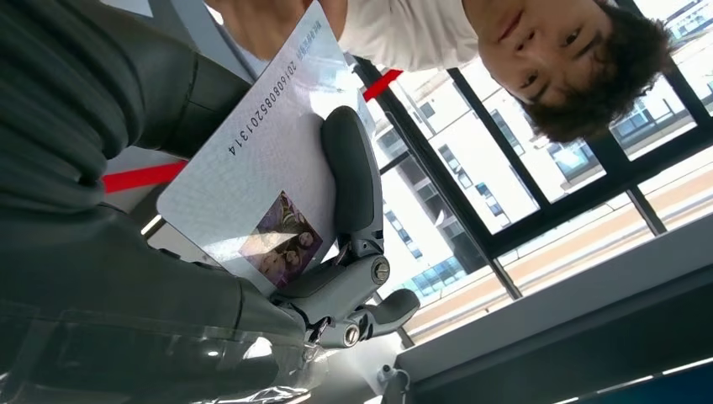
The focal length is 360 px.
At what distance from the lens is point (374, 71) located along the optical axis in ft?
9.907

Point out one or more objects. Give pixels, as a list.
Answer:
- ID card [261,177]
